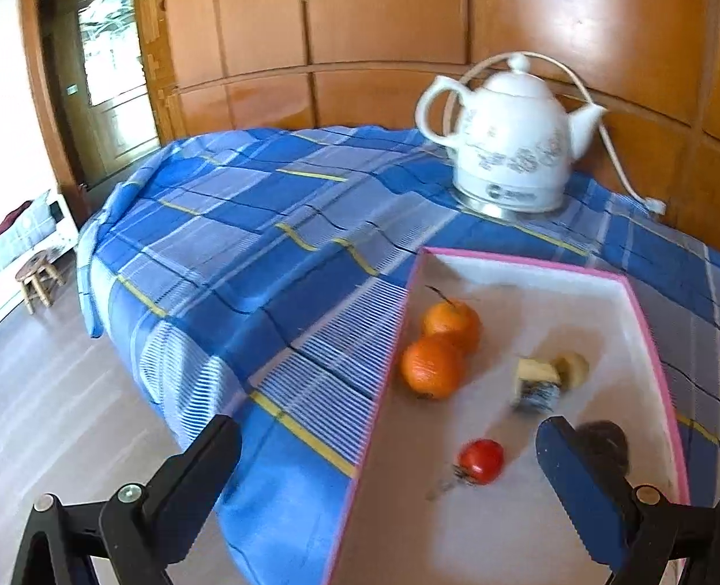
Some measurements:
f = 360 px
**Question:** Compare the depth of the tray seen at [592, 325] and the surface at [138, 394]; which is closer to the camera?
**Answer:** The tray seen at [592, 325].

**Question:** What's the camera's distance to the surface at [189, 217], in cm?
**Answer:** ~48.0cm.

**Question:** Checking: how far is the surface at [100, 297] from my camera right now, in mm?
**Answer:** ~413mm.

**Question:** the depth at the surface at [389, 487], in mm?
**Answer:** ~172mm.

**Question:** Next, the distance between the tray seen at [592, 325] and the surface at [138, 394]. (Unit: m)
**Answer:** ~1.089m.

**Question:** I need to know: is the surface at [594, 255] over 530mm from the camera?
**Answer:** No.

